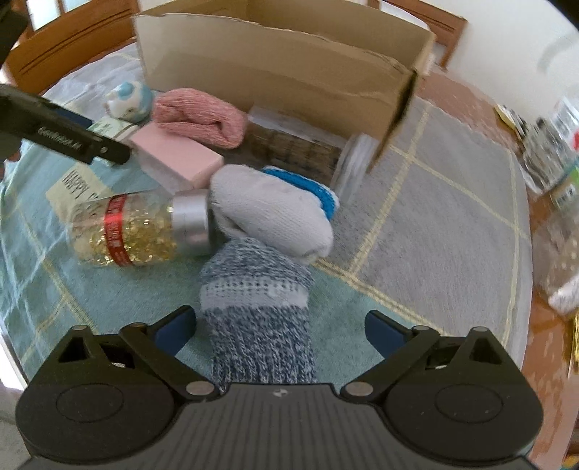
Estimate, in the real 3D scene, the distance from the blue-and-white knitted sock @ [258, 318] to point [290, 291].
1.8cm.

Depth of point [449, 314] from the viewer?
15.5cm.

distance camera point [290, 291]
11.3cm.

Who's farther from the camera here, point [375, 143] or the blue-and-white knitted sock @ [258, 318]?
Point [375, 143].

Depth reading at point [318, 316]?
15.1cm.

